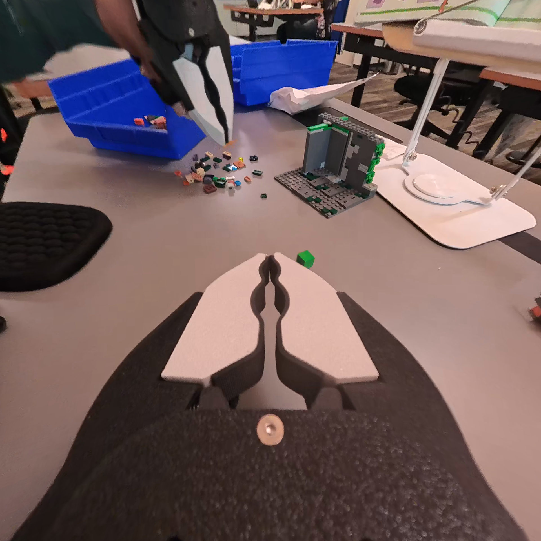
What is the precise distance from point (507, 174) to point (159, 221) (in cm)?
57.4

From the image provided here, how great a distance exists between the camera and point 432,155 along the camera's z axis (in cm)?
43.6

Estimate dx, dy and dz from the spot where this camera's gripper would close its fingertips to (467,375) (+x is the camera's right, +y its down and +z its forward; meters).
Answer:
(0.159, 0.093, 0.039)

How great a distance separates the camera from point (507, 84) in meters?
1.121

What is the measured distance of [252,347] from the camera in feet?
0.237

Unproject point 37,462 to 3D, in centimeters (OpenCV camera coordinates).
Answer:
(-15.2, 12.5, 14.8)

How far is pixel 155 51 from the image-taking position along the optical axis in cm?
21.1

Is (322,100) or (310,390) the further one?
(322,100)

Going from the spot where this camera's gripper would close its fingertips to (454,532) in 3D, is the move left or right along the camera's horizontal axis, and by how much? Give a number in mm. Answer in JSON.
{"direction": "right", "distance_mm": 30}

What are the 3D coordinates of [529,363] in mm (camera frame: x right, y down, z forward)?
(216, 78, 189)

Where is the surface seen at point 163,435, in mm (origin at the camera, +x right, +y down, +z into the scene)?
(-23, 35, 49)

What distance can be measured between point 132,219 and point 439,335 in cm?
37.7

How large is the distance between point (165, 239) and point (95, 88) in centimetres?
38.6

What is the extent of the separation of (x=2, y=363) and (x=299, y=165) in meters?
0.437

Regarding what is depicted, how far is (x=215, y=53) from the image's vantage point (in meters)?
0.245

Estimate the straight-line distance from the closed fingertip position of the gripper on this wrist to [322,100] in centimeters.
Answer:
52.9

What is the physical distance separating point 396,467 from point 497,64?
0.379 meters

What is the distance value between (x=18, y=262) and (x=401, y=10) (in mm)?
510

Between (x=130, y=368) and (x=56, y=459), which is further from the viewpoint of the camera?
(x=56, y=459)

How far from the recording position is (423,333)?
206mm

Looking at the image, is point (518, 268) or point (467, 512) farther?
point (518, 268)

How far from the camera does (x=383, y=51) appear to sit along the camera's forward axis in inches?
62.43

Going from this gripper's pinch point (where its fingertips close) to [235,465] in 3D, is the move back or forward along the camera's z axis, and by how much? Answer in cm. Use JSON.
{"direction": "back", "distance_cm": 10.0}

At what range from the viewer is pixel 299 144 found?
0.461 meters

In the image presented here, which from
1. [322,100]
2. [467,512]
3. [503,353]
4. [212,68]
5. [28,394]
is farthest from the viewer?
[322,100]

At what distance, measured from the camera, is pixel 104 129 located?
384 mm

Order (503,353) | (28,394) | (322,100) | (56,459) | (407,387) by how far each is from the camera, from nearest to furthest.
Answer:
(407,387) → (56,459) → (28,394) → (503,353) → (322,100)
